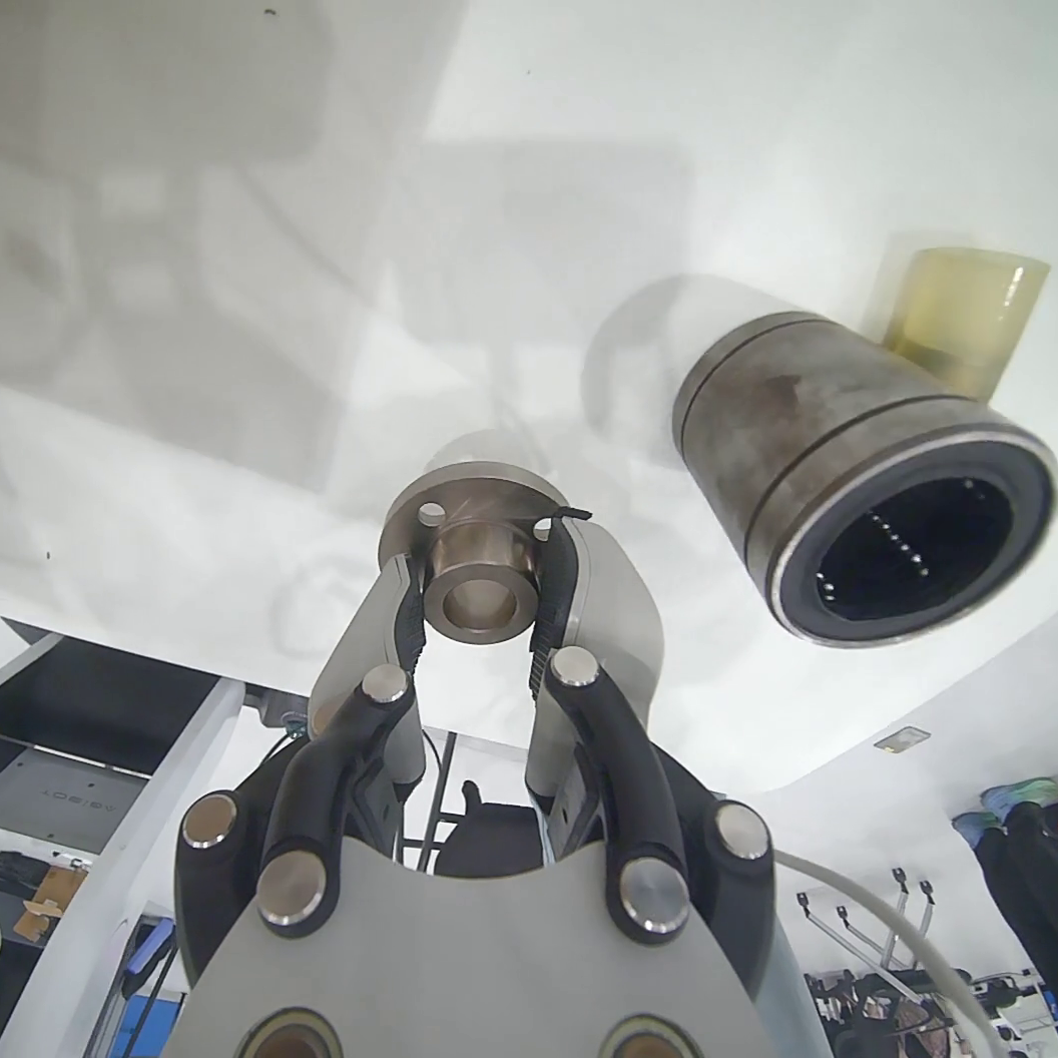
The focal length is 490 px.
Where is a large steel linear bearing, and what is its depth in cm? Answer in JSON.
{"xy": [858, 471], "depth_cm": 7.6}
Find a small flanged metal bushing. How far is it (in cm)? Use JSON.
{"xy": [479, 563], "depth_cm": 11.7}
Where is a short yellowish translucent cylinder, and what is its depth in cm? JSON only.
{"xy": [959, 316], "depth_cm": 10.6}
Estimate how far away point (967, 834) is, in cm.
143.9
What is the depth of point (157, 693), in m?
0.525
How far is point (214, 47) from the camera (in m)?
0.093
